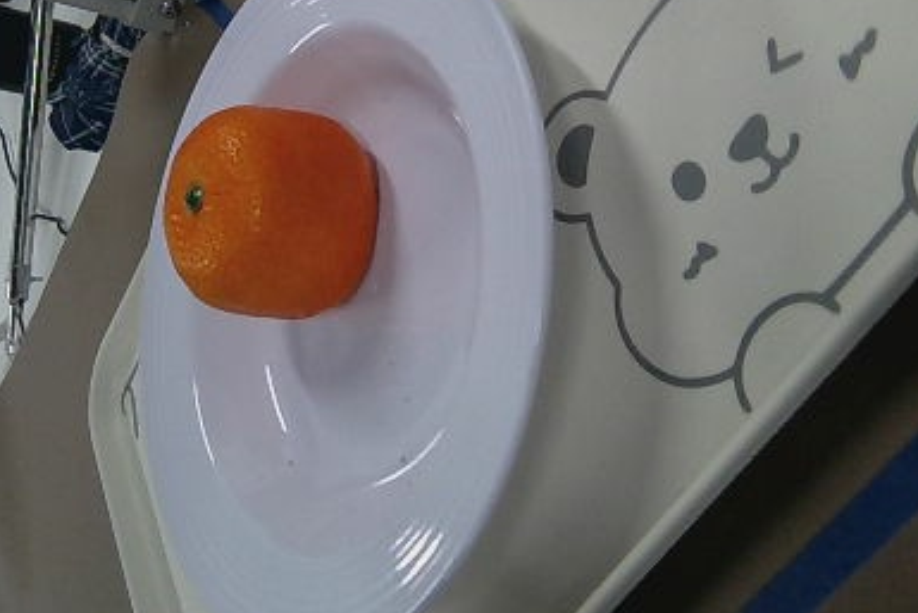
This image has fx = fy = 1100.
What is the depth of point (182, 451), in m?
0.399
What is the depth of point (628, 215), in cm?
27.6
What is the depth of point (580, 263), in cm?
28.6
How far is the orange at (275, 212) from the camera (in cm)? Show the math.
Physical size ≈ 6.7 cm
Edges: (166, 201), (374, 222)
Size in pixels = √((374 − 166)² + (222 − 201)²) = 209 px
Distance from the camera = focal length × physical size ÷ size in pixels = 1100 × 6.7 ÷ 209 = 35.3 cm
